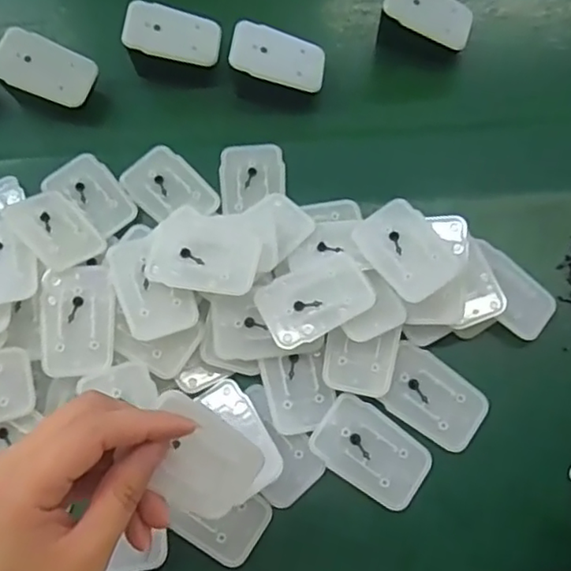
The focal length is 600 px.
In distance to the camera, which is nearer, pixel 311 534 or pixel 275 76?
pixel 311 534

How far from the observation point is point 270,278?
1.265 ft

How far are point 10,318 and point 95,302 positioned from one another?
52mm

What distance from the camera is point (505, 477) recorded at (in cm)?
36.8

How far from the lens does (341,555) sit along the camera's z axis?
0.355m

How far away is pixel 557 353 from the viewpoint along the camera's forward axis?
1.278ft

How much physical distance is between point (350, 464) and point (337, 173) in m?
0.202

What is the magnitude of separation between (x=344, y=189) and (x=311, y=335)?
11.7 centimetres

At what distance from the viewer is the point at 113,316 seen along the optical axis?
1.237 ft

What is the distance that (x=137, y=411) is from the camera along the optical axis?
26.1 centimetres

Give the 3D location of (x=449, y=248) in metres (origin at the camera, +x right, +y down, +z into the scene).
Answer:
(0.101, -0.023, 0.371)

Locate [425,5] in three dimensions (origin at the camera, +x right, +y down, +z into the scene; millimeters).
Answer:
(102, -204, 439)

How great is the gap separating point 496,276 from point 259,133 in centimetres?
19.5

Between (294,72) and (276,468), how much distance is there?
0.889 feet

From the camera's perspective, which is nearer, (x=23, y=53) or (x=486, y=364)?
(x=486, y=364)

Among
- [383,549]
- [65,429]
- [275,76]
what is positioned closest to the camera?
[65,429]

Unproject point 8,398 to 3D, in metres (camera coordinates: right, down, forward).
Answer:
(-0.167, 0.068, 0.362)

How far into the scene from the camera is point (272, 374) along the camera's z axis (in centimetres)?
37.8

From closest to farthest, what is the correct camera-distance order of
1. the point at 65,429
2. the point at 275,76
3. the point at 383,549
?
the point at 65,429
the point at 383,549
the point at 275,76

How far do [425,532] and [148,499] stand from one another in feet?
0.562

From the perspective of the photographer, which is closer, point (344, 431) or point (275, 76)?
point (344, 431)

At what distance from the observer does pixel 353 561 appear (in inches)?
13.91

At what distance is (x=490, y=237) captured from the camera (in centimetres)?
41.8
